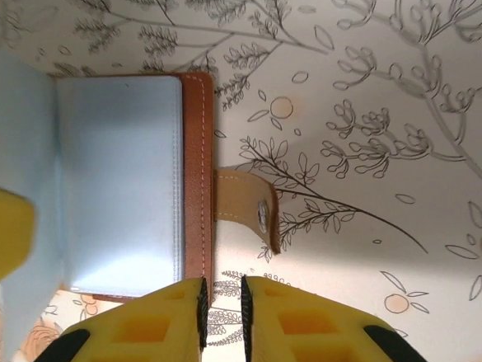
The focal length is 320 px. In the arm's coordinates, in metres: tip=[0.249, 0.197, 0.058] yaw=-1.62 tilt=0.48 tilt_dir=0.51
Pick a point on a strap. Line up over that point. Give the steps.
Strap: pixel (243, 203)
Spot straight below the gripper: (252, 247)
Gap right in the image ≈ -0.003 m
Gap up in the image ≈ 0.020 m
Image right, in the arm's axes = (cos(yaw), sin(yaw)) = (cos(-1.62), sin(-1.62)) = (-0.049, -0.999)
Image up, in the arm's axes = (-sin(yaw), cos(yaw)) = (0.999, -0.049)
Move = gap right · image right + gap up · image up = -0.003 · (-0.049, -0.999) + 0.020 · (0.999, -0.049) = (0.020, 0.002) m
New position = tip + move = (0.249, 0.197) + (0.020, 0.002) = (0.269, 0.199) m
Distance to move = √(0.020² + 0.002²) = 0.02010 m
Lined up before moving (within 0.02 m)? 0.02010 ≥ 0.02, so no
